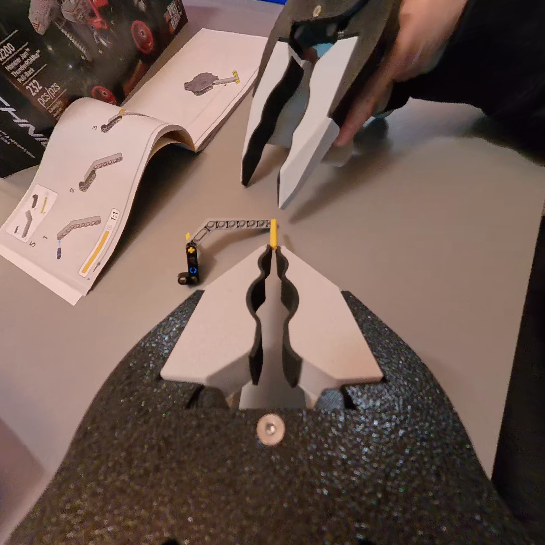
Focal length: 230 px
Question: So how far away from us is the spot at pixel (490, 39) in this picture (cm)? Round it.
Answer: 15 centimetres or so.

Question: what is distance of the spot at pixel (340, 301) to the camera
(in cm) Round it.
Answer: The depth is 9 centimetres.

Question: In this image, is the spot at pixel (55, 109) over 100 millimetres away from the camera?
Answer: Yes

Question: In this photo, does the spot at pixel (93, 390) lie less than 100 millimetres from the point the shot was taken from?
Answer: No

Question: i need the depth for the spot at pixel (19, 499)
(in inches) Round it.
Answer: 6 inches or so.

